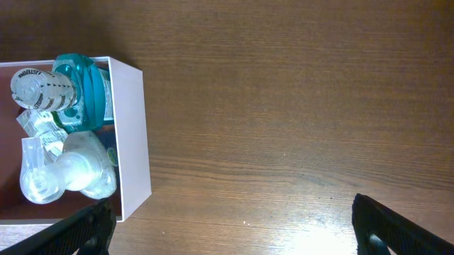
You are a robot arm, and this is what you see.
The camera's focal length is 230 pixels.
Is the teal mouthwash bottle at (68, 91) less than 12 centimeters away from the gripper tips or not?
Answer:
No
